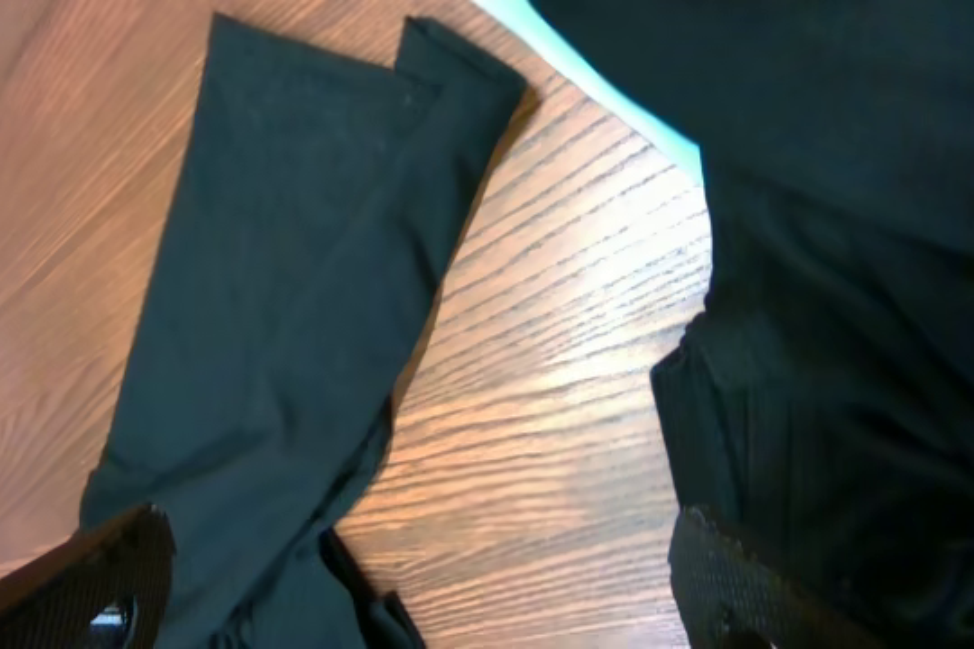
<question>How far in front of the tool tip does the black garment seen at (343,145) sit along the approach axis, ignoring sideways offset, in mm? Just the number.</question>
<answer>241</answer>
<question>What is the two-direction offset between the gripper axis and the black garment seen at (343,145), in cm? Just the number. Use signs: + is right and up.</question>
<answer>-4, 3</answer>
